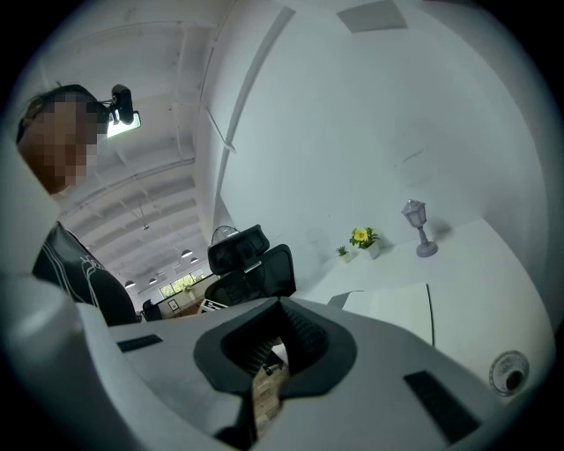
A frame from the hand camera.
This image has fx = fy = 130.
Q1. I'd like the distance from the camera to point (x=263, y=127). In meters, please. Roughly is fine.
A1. 0.79 m

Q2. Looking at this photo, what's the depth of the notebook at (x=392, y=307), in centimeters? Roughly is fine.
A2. 23 cm

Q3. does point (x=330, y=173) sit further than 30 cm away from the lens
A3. Yes

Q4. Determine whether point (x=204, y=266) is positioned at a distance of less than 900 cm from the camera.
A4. Yes

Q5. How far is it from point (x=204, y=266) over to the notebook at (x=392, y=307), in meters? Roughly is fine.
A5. 5.49 m

